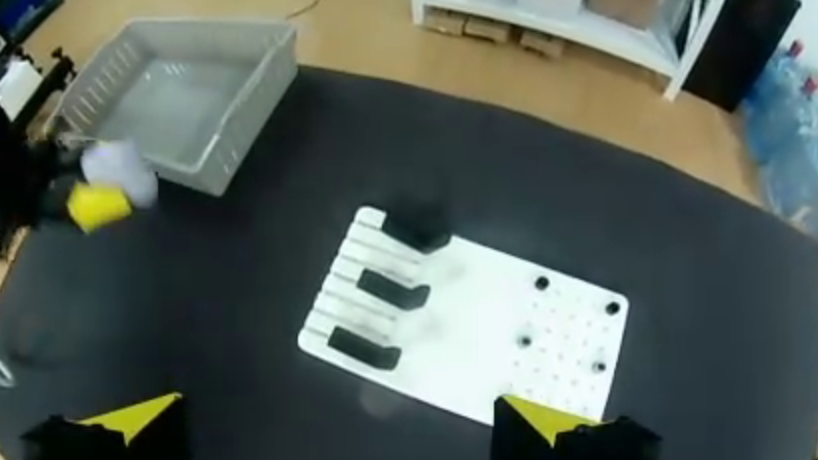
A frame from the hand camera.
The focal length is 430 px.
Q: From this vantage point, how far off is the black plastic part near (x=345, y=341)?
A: 361 mm
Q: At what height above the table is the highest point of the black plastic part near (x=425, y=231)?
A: 40 mm
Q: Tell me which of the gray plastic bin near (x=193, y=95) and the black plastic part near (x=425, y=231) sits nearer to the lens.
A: the black plastic part
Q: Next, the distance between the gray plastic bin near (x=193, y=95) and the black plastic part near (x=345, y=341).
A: 434 mm
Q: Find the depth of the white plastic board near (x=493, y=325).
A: 372 mm
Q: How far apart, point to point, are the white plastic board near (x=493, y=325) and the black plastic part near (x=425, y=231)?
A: 108 mm
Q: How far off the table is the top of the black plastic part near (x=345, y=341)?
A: 39 mm
